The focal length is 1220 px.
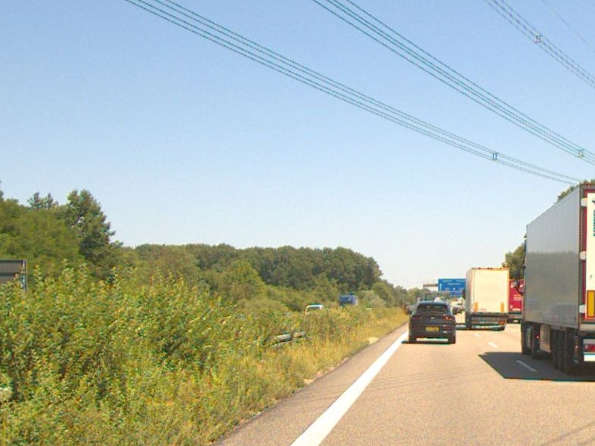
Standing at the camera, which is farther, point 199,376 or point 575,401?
point 575,401

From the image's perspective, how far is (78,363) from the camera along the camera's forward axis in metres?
12.4

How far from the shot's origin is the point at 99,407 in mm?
10897

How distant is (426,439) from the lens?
13.9 meters

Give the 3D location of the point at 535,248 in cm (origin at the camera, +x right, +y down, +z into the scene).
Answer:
(703, 69, 3563)

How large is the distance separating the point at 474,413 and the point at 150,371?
5.60 metres

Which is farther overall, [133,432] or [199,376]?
[199,376]

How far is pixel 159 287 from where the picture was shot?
20567 mm

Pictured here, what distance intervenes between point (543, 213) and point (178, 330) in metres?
19.2

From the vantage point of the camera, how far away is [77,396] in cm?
1138

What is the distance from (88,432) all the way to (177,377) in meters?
4.66

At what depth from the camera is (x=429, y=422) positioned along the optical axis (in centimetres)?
1607

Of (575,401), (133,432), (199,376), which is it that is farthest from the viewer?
(575,401)

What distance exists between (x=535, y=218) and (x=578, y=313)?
10.6 meters

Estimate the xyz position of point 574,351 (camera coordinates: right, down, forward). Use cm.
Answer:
(619, 273, 2686)

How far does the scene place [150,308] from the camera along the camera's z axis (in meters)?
17.2

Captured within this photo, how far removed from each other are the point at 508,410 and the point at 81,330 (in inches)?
302

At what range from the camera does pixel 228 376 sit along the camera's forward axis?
54.9 feet

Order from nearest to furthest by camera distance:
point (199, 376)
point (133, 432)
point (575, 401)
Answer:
1. point (133, 432)
2. point (199, 376)
3. point (575, 401)

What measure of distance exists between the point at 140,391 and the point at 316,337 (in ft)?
81.1

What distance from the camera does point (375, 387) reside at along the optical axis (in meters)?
23.0

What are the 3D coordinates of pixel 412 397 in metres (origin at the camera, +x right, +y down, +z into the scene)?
(1.90, 2.76, 20.09)
